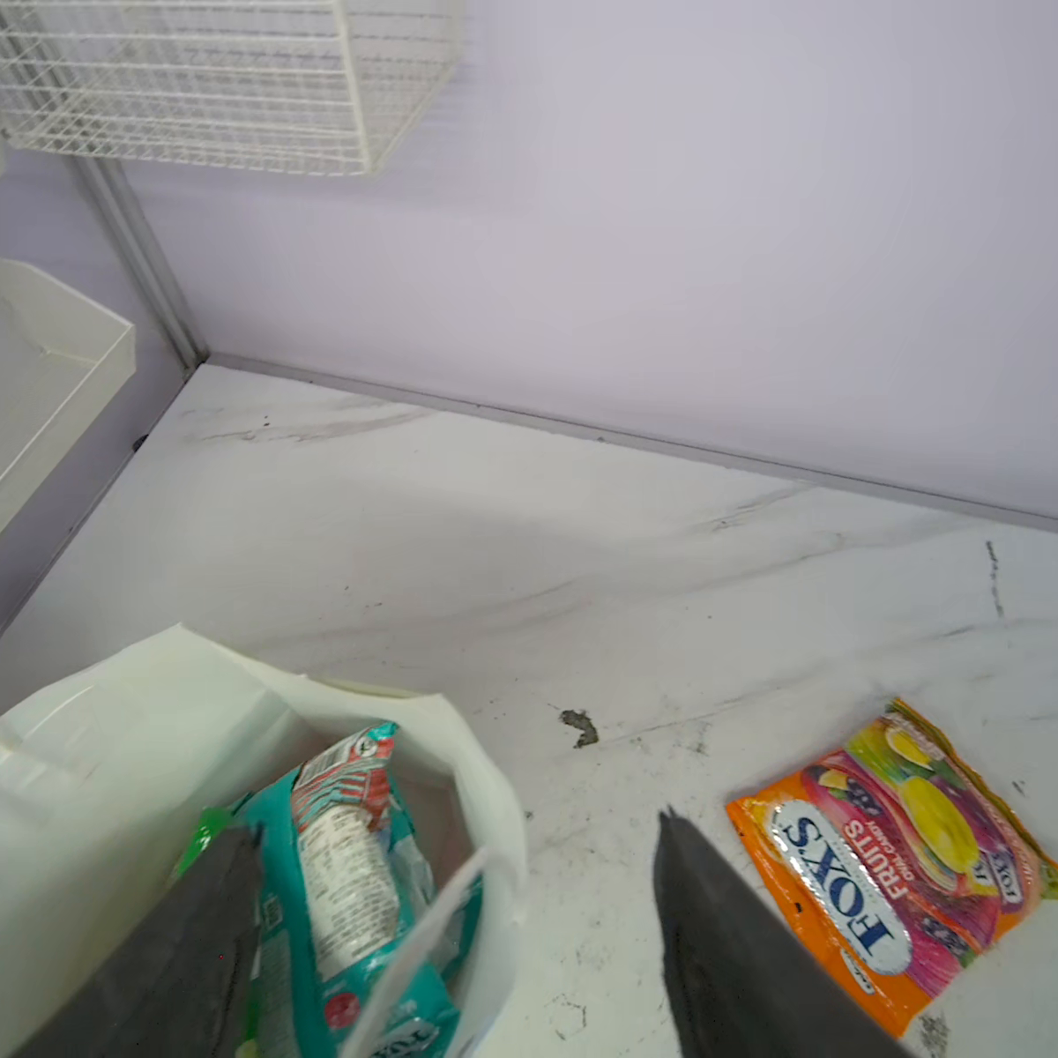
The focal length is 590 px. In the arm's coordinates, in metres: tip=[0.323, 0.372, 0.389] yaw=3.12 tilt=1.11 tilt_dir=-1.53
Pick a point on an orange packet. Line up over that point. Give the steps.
Orange packet: pixel (897, 870)
Where the gripper would land: (519, 960)
Gap right in the picture ~ 0.241 m
Gap up in the picture ~ 0.044 m
Picture right, in the arm's axes = (cos(yaw), sin(yaw)) = (cos(3.12), sin(3.12)) = (-1.000, 0.022)
Picture up, in the arm's axes = (-sin(yaw), cos(yaw)) = (-0.022, -1.000)
Move = gap right * picture right + gap up * picture up = 0.241 * (-1.000, 0.022) + 0.044 * (-0.022, -1.000) = (-0.242, -0.039) m
Goal = tip + move = (0.323, 0.372) + (-0.242, -0.039) = (0.081, 0.333) m
Length of the move = sqrt((-0.242)**2 + (-0.039)**2) = 0.245 m
Lined up already (within 0.02 m)? 0.245 >= 0.02, so no
